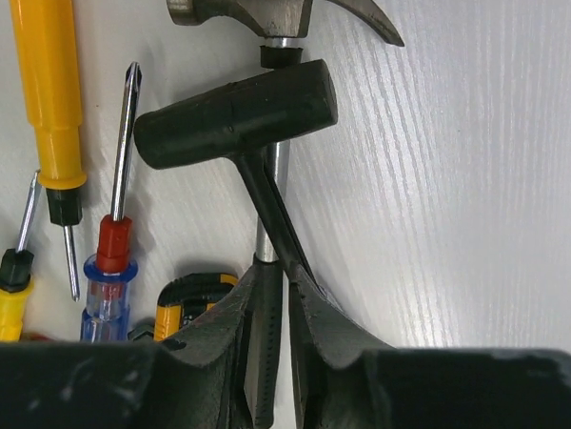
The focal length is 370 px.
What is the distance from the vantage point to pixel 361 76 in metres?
0.15

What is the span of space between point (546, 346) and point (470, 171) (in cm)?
12.7

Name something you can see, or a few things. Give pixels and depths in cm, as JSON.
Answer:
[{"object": "black hammer", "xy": [236, 114], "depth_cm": 12.5}]

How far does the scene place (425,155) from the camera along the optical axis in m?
0.16

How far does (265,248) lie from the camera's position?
162 millimetres

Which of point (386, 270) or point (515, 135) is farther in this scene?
point (386, 270)

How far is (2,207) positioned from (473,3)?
0.22 m

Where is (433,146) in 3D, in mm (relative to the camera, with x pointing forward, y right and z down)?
(162, 64, -30)

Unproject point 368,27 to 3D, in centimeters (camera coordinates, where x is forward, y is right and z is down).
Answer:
(14.3, 3.2, -7.1)

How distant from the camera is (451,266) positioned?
7.45 inches

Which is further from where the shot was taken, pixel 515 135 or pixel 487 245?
pixel 487 245

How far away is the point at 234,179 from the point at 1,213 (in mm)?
115

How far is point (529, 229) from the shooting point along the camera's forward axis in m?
0.18

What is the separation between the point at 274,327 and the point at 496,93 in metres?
0.14

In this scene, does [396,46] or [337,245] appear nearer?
[396,46]

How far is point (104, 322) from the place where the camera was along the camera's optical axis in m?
0.18

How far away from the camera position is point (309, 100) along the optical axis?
0.12m

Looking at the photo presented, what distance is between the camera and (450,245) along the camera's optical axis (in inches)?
7.24
